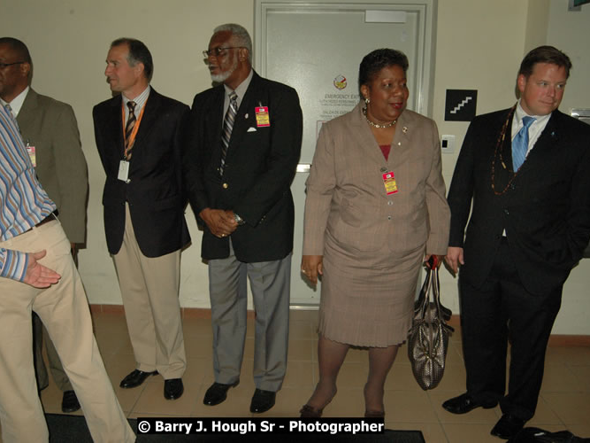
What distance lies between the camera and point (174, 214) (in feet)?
8.98

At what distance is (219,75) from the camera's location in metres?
2.51

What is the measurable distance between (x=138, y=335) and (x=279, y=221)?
116cm

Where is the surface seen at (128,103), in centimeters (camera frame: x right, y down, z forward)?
(-94, -67, 269)

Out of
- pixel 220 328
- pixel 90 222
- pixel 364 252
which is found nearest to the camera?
pixel 364 252

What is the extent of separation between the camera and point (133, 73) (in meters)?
2.61

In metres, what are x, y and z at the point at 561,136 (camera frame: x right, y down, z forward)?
(1.25, -0.40, 2.29)

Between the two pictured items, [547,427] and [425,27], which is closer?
[547,427]

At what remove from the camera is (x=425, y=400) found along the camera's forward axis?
111 inches

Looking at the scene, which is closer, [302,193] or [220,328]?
[220,328]

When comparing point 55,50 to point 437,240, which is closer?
point 437,240

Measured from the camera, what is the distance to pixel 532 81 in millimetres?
2241

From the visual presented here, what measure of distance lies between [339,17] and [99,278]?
2.82 meters

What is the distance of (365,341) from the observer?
2.40m

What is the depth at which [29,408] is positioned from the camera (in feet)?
6.06

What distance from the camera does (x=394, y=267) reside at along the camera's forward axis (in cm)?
234

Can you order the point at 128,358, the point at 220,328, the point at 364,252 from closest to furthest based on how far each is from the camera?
the point at 364,252
the point at 220,328
the point at 128,358

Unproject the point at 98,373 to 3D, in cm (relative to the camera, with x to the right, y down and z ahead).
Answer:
(-81, 63, 196)

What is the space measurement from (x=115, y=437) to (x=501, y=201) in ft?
6.84

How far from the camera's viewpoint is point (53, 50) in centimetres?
360

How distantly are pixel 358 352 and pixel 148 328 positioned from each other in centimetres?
148

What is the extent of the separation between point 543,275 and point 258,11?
8.62ft

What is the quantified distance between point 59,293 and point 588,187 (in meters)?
2.39
